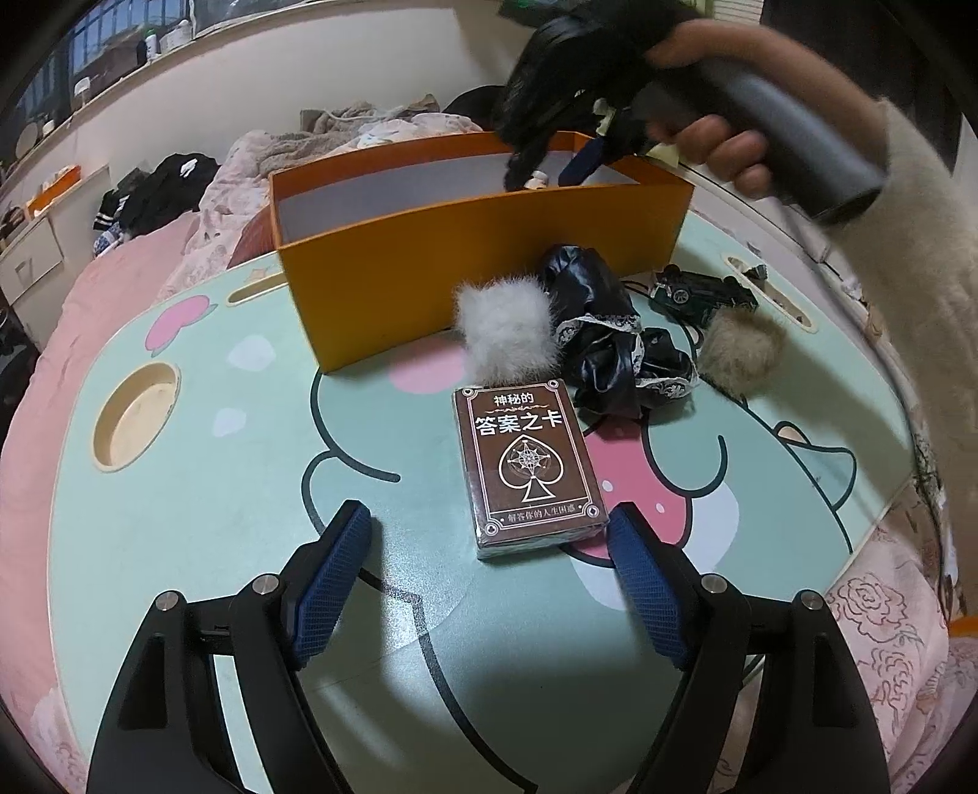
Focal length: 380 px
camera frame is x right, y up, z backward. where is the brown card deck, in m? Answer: (0.015, -0.023, -0.118)
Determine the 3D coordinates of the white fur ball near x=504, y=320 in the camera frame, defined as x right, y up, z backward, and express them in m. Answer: (0.006, 0.038, -0.140)
